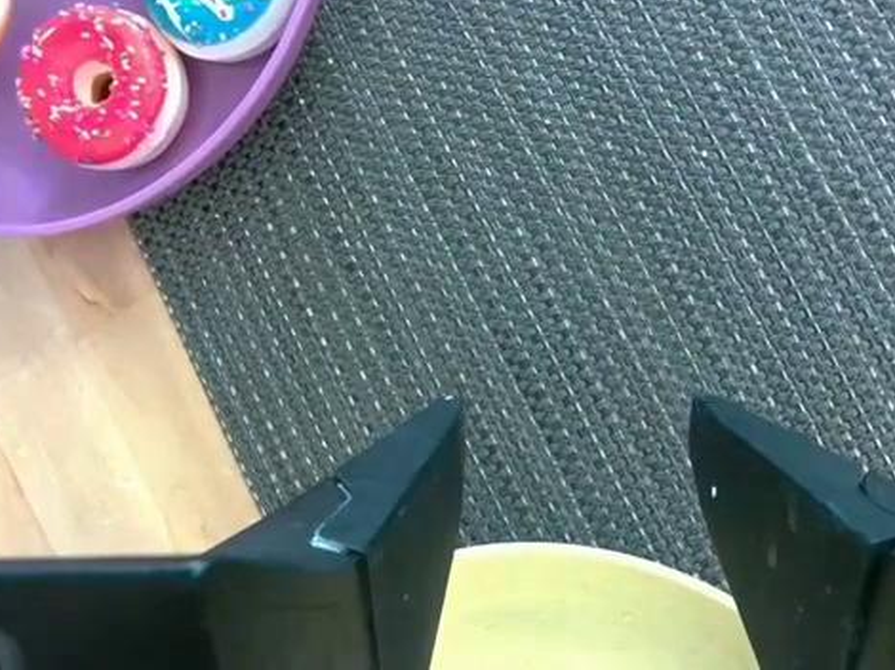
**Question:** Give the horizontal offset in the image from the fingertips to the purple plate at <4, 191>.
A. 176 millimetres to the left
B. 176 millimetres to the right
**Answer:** A.

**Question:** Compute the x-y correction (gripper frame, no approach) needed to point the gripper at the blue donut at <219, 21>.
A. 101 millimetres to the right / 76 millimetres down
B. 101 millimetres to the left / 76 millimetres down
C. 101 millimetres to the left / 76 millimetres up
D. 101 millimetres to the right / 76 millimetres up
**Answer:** C.

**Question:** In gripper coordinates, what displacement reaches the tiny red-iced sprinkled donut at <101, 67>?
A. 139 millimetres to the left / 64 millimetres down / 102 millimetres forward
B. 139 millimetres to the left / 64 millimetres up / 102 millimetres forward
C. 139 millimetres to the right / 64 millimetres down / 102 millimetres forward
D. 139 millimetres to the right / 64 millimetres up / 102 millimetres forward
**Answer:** B.

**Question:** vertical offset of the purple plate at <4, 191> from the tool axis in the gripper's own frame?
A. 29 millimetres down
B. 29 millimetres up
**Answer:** B.

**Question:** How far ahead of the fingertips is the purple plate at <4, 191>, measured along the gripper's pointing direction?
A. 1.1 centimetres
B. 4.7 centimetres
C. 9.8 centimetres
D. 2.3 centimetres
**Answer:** C.

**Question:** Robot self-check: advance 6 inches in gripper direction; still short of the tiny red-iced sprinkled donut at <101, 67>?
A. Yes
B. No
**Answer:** B.

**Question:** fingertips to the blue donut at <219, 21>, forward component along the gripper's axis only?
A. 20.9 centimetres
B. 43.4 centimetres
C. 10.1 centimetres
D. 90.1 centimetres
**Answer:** C.

